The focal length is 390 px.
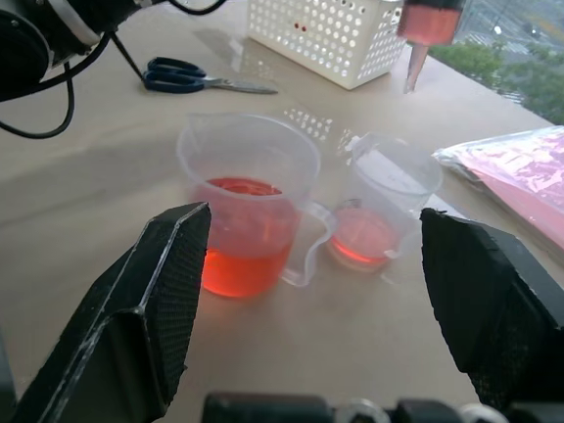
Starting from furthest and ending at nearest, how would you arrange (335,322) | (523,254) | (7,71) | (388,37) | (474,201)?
(388,37) > (474,201) > (335,322) > (7,71) > (523,254)

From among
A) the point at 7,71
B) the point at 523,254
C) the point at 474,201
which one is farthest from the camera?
the point at 474,201

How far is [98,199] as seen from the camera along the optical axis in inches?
12.73

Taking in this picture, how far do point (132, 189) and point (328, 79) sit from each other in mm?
346

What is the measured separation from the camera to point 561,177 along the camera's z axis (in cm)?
44.1

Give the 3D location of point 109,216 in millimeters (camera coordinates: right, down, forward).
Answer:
(-141, 4, 312)

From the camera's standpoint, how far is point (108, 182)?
33.8 cm

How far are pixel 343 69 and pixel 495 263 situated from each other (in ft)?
1.670

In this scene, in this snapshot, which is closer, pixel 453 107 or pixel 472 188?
pixel 472 188

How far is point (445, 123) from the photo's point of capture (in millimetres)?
533

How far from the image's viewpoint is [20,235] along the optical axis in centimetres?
28.5

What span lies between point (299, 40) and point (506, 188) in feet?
1.124

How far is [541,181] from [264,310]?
0.353 metres

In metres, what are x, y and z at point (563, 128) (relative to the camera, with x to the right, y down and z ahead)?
(0.411, -0.121, 0.560)

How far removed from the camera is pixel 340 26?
19.92 inches

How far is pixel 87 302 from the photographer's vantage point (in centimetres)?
6.2

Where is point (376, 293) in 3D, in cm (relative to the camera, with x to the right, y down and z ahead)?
(7.5, 6.5, 30.8)

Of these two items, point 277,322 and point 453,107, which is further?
point 453,107

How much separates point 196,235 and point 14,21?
0.215m

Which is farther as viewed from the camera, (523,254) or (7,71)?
(7,71)

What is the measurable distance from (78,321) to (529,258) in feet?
0.256

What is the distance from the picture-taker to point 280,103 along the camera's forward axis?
494 millimetres

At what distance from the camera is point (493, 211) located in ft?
1.362
